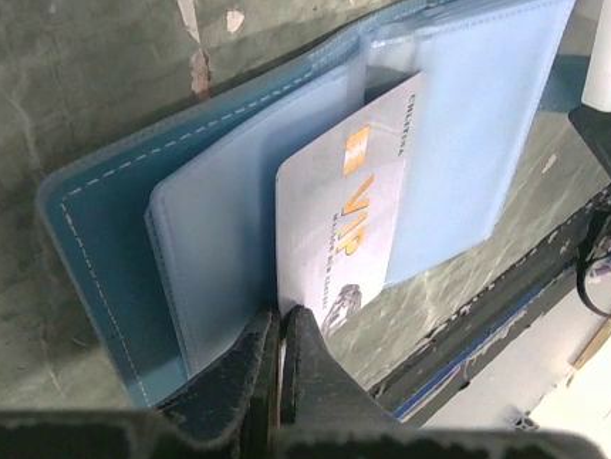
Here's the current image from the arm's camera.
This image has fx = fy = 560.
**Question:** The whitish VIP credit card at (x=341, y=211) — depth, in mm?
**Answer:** Maybe 138mm.

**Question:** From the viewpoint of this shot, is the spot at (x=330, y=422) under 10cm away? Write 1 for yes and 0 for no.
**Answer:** 1

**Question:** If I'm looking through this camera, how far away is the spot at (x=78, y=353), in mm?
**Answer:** I'd estimate 127mm.

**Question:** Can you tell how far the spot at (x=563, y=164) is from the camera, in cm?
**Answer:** Looks like 27.8cm.

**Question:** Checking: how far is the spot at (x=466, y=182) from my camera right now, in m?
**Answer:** 0.175m or so.

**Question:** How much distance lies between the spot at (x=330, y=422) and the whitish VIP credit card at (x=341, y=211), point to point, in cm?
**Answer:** Somewhere around 7.1cm.

